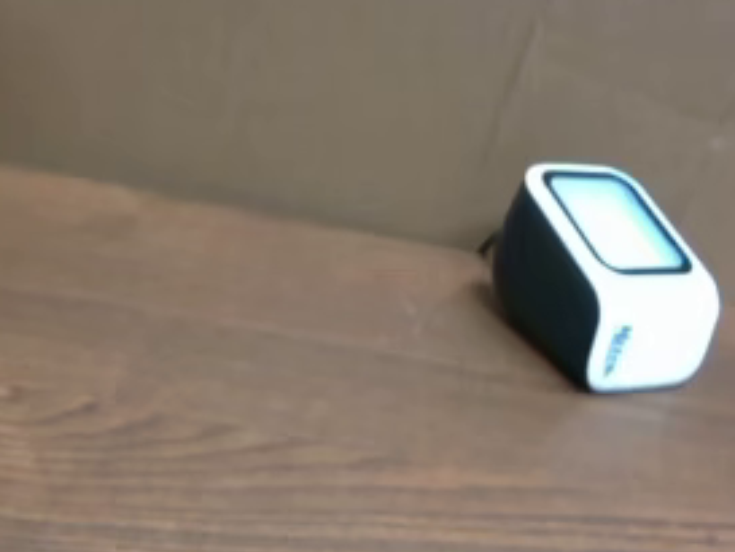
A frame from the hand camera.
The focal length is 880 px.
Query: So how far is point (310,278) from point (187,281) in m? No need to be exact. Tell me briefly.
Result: About 0.08 metres apart.
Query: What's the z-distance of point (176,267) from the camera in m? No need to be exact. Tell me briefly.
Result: Close to 0.52 metres.
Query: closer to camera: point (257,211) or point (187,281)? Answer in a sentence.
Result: Point (187,281) is in front.
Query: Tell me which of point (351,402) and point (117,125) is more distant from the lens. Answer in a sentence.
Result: I'd go with point (117,125).
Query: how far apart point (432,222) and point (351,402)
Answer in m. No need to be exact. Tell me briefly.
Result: Roughly 0.24 metres.
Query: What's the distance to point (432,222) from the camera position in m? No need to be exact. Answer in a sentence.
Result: It's about 0.65 metres away.
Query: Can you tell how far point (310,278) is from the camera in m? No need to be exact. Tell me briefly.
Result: Somewhere near 0.55 metres.
